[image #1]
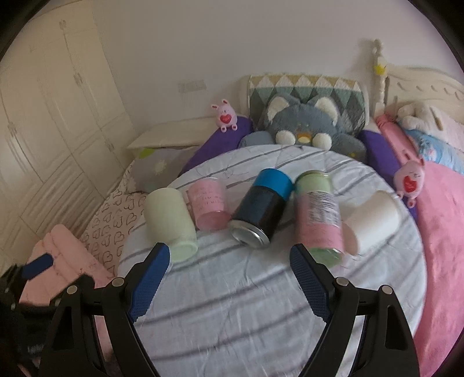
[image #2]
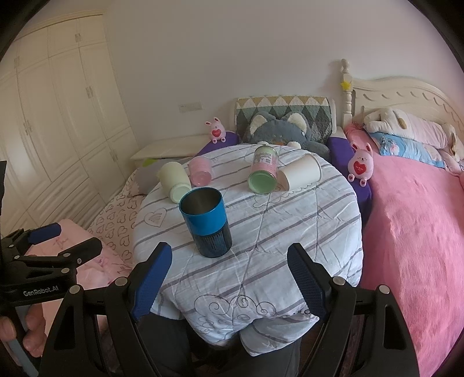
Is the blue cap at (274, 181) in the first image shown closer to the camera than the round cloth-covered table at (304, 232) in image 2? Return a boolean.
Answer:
true
